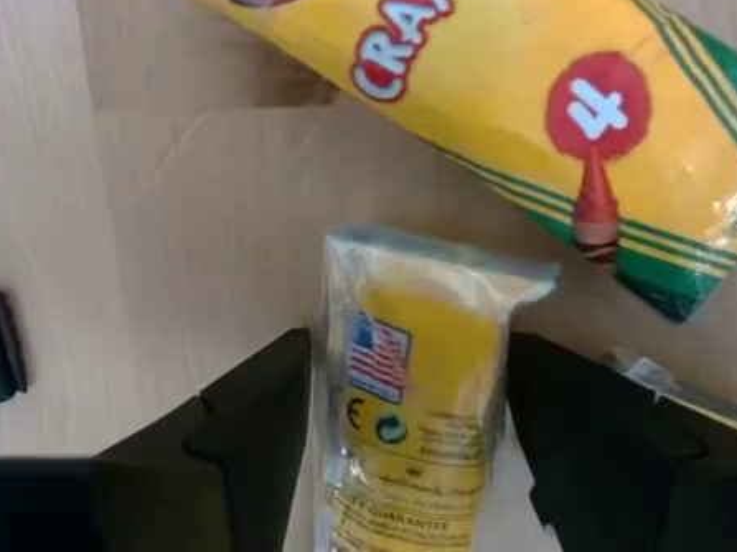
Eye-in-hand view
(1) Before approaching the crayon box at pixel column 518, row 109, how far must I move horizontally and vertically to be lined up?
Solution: 1.0 centimeters right; 5.0 centimeters up
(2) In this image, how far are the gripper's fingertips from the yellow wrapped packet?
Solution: roughly 2.5 centimeters
